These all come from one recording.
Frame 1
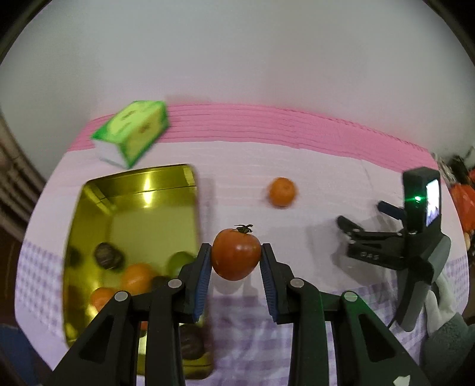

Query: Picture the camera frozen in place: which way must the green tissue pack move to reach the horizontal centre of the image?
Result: right
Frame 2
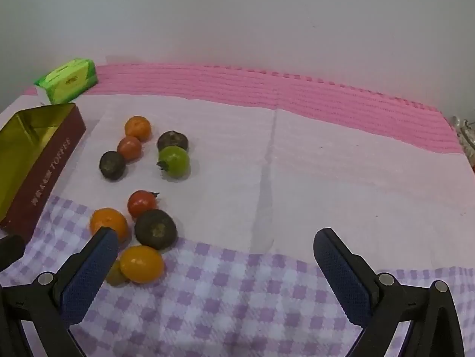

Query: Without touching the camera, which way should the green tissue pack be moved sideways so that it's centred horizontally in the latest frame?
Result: right
